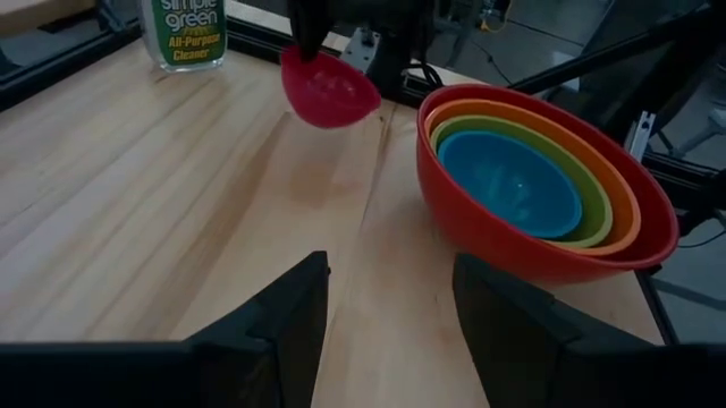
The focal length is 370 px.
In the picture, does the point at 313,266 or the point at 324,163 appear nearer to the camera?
the point at 313,266

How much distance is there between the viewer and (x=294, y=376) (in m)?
0.07

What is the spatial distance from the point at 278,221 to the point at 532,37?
13.620ft

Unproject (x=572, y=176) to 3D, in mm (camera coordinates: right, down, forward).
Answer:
(230, -35, 407)

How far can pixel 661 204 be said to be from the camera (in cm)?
35.9

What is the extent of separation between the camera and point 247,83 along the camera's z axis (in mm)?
519

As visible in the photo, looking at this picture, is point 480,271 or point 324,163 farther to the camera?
point 324,163

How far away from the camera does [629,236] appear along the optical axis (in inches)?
12.60

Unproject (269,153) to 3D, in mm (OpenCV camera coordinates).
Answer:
(-113, -63, 429)

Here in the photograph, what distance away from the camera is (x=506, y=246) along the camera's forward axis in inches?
11.45

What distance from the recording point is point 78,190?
1.084 ft

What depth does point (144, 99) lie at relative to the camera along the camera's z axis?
44.2 centimetres

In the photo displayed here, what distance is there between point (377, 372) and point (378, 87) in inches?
16.49

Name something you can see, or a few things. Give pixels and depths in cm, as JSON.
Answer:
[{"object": "green label", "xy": [182, 33], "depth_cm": 46.7}]

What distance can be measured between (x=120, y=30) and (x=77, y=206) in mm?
314

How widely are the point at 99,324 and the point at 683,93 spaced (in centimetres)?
69.6

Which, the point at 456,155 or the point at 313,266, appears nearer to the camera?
the point at 313,266

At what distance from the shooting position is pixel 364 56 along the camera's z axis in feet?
2.04
